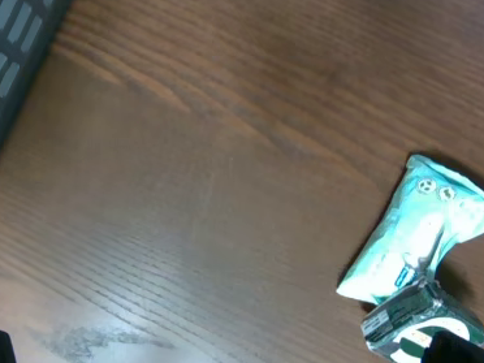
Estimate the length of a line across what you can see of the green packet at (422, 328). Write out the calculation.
Real size ~ 6.7 cm
Edges: (379, 354), (461, 305)
Size in pixels = sqrt((461 - 379)**2 + (354 - 305)**2) = 96 px
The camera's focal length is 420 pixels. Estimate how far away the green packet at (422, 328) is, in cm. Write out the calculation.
Depth = focal length * real size / size in pixels = 420 * 6.7 / 96 = 29.3 cm
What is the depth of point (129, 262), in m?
0.343
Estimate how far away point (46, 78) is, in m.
0.340
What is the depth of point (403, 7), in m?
0.335
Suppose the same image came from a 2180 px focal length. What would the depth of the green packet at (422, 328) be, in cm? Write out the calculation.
Depth = focal length * real size / size in pixels = 2180 * 6.7 / 96 = 152.1 cm
